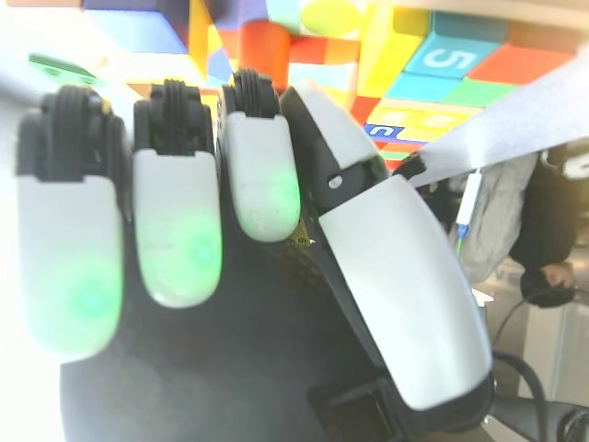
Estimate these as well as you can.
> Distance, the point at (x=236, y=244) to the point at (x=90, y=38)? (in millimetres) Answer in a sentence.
The 3D distance between the point at (x=236, y=244) and the point at (x=90, y=38) comes to 125mm.
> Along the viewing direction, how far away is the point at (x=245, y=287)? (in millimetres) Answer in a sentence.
Seen from the camera, the point at (x=245, y=287) lies at a depth of 70mm.
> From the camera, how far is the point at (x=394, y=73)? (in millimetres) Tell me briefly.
The depth of the point at (x=394, y=73) is 137mm.
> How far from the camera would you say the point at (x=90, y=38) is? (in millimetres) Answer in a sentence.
As far as I can tell, the point at (x=90, y=38) is 120mm from the camera.
